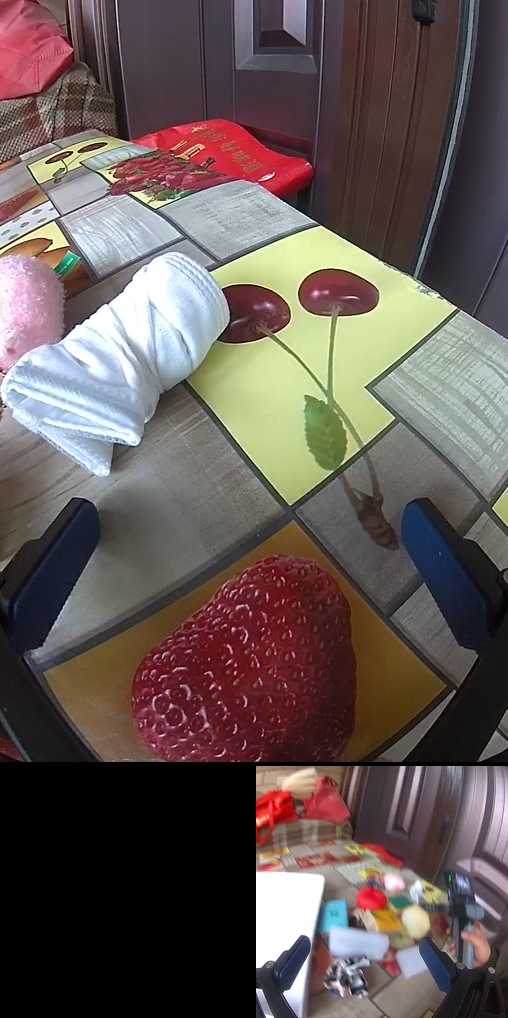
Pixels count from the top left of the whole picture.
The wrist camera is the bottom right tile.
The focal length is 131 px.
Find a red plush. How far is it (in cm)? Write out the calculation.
Position in the image: (370, 898)
Opposite edges: (355, 897), (386, 899)
Size in the image = sqrt((386 - 355)^2 + (899 - 897)^2) = 31 px
Physical size: about 6.8 cm
Depth = focal length * physical size / size in the image = 131 * 6.8 / 31 = 28.7 cm
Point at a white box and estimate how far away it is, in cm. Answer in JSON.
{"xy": [259, 916], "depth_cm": 21.9}
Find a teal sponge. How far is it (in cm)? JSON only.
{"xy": [334, 915], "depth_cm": 23.4}
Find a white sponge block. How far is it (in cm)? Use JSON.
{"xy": [357, 944], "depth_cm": 18.2}
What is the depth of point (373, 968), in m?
0.20
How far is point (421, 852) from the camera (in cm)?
57.6
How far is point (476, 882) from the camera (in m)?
0.49
